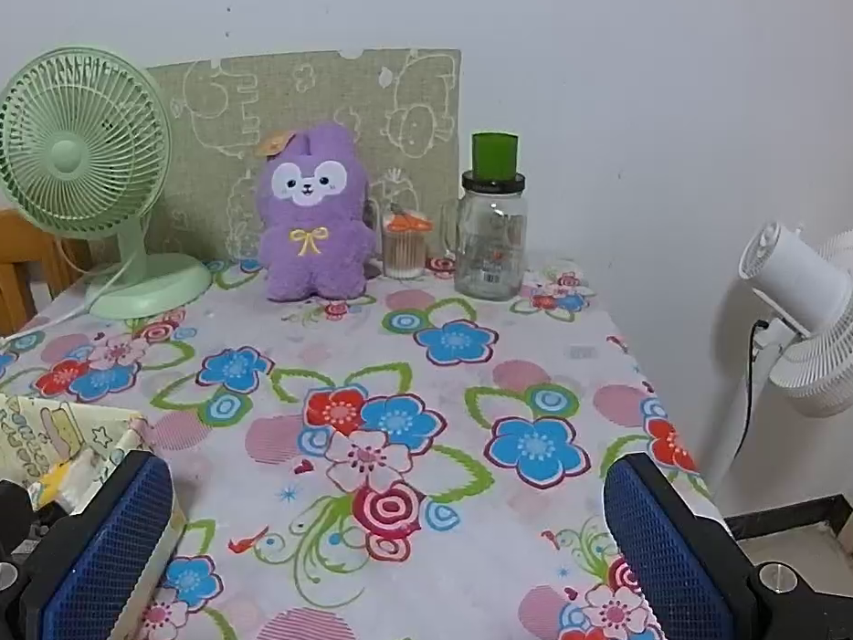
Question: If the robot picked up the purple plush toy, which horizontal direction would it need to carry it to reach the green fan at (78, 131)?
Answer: left

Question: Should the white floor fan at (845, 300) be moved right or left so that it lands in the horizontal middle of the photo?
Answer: left

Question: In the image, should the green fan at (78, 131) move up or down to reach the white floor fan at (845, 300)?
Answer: down

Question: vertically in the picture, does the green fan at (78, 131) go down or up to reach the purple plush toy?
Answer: down

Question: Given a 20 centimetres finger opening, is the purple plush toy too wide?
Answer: no

